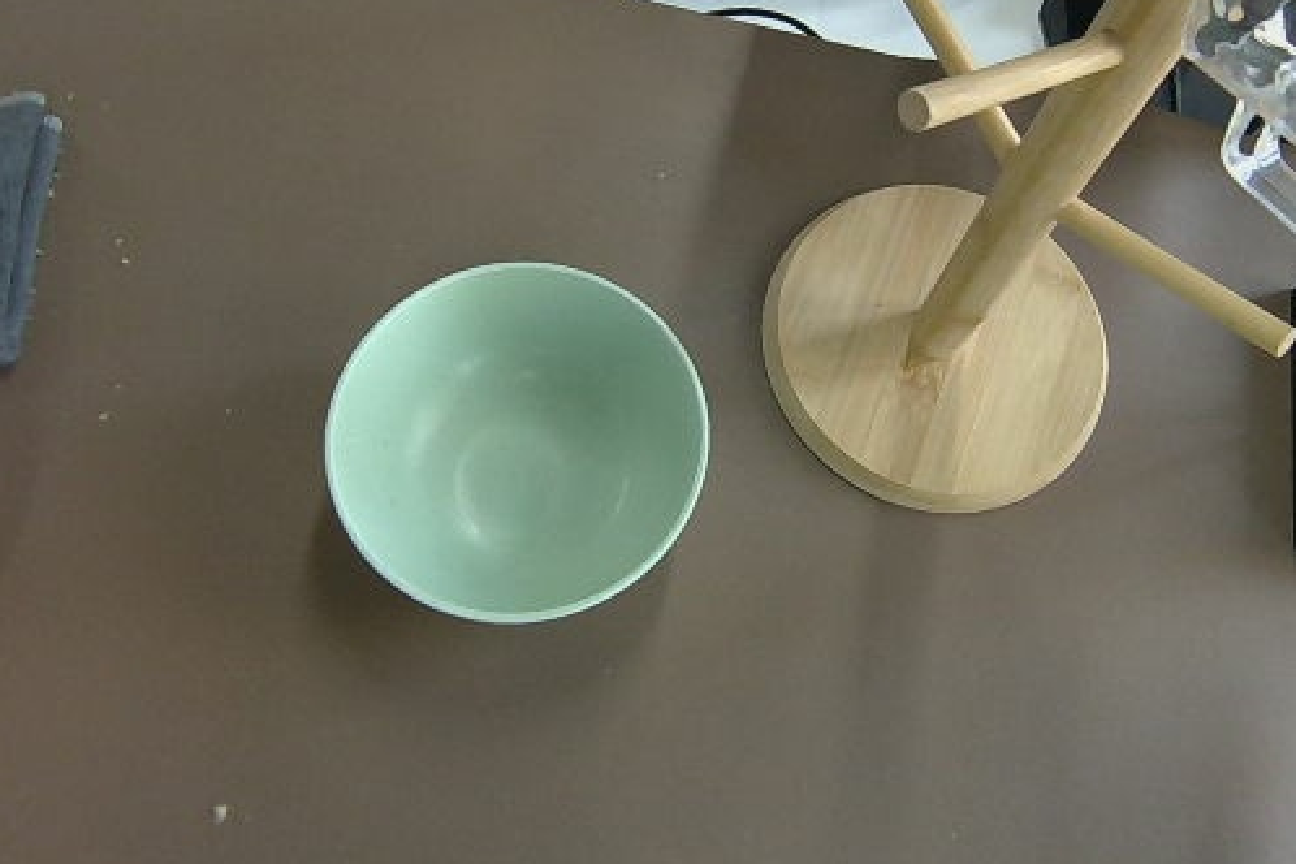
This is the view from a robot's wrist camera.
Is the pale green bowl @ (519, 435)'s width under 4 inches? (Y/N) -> N
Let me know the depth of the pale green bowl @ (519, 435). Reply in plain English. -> The pale green bowl @ (519, 435) lies at roughly 47.2 centimeters from the camera.
